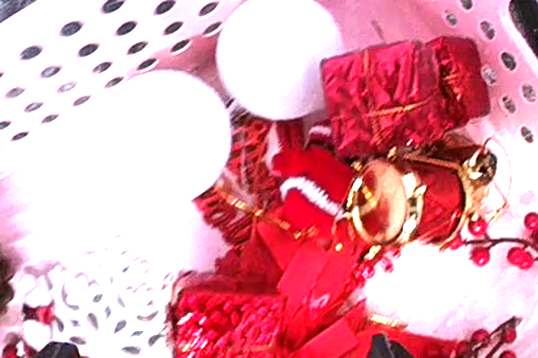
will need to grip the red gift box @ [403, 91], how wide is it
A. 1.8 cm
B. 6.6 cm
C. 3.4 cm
C

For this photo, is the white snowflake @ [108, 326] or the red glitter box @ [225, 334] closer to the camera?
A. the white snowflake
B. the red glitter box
B

